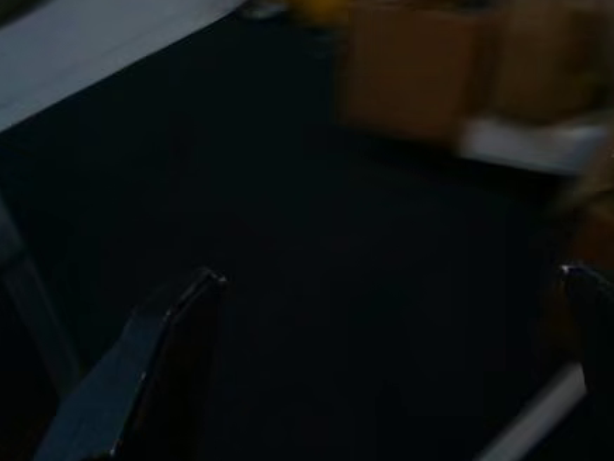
Can you tell how far the spot at pixel (467, 156) is from the camera? Use millimeters. Number only. 998
Can you tell how far the spot at pixel (351, 59) is from the camera? Use millimeters. Number only. 1006
Can you tell how far the spot at pixel (201, 311) is from the camera? Use millimeters. Number only. 97
